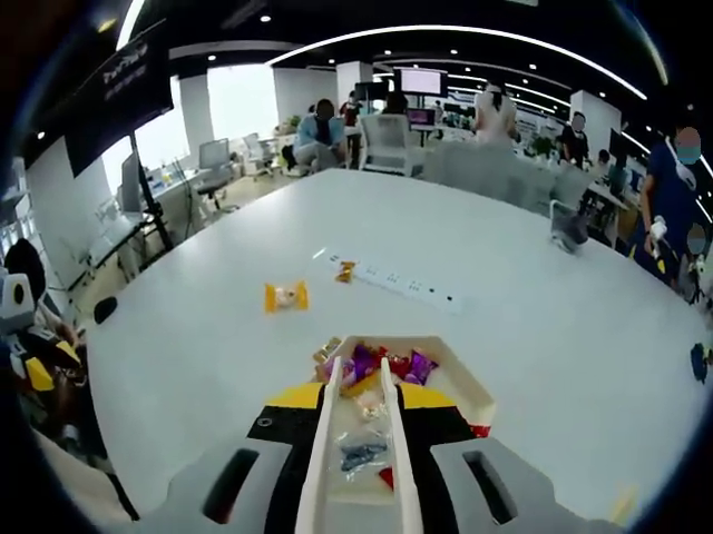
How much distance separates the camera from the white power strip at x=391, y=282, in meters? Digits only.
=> 0.408
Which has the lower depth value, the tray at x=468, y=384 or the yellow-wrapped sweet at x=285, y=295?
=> tray
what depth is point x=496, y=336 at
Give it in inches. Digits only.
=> 11.9
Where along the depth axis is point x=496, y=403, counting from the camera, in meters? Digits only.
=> 0.199
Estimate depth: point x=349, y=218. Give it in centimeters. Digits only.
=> 60.7
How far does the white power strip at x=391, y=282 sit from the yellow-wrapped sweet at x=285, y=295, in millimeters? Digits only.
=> 180
